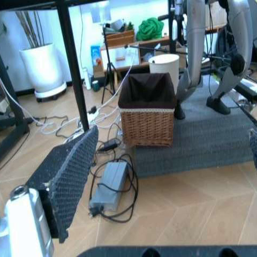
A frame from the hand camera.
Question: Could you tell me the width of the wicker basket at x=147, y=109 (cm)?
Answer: approximately 29.5 centimetres

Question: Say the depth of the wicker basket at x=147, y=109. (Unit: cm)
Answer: approximately 93.3 centimetres

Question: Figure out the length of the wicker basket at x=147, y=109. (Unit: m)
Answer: approximately 0.448 metres

